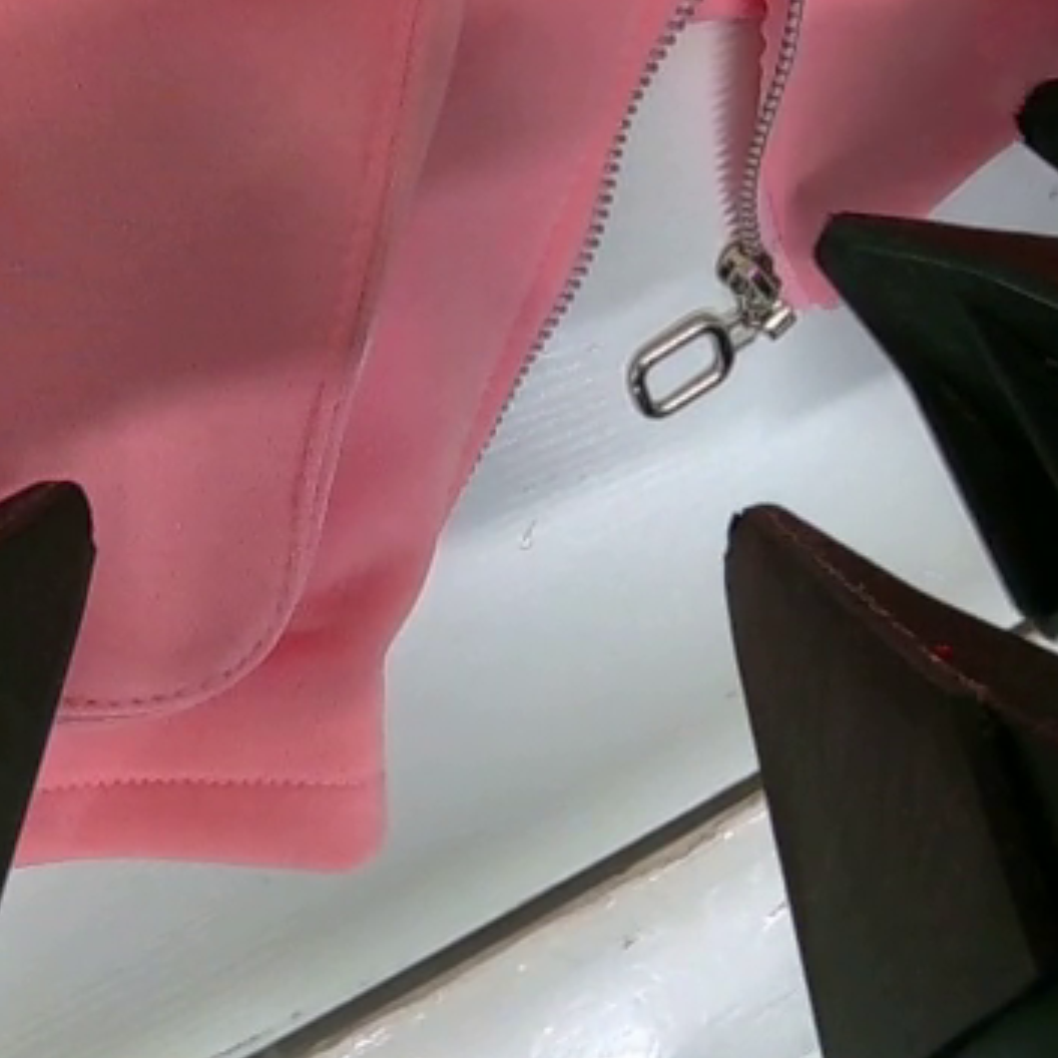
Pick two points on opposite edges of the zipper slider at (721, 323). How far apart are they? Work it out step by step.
Real size ≈ 4.0 cm
Endpoints: (637, 408), (775, 270)
Apparent size = sqrt((775 - 637)^2 + (408 - 270)^2) = 195 px
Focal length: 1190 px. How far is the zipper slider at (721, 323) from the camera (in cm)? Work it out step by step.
Distance from the camera = focal length * real size / apparent size = 1190 * 4.0 / 195 = 24.4 cm
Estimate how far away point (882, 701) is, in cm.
9.6
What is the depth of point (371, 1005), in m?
0.28
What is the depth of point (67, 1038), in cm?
24.1
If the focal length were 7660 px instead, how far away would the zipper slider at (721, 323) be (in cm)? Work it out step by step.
Distance from the camera = focal length * real size / apparent size = 7660 * 4.0 / 195 = 157.1 cm
